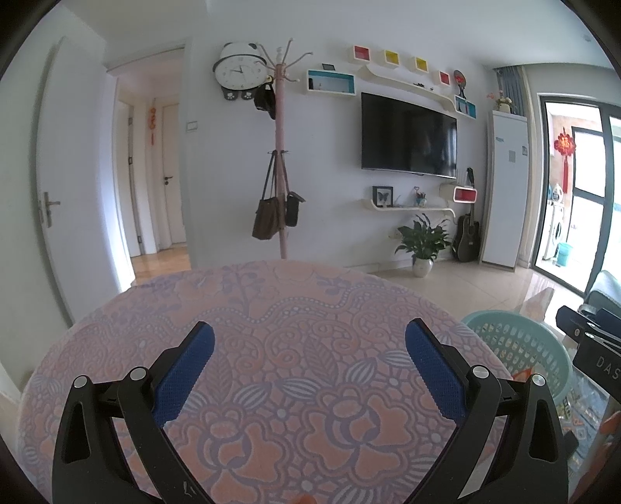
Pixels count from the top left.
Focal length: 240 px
Are the camera and the point at (354, 226) separated by more than 30 inches?
Yes.

The point at (333, 106) is how far from the camera? (Unit: inches) Number only.
58.3

At what distance from the camera does the point at (142, 351) appear? (Unit: inches) Number only.
8.1

The point at (173, 423) and the point at (270, 53): which is further from the camera?
point at (270, 53)

The point at (301, 294) is it farther from camera than the point at (407, 111)?
No.

How far would I have to move to get from the point at (407, 111) to the point at (354, 226) in a straight line? (Unit: inches) Number only.
42.6

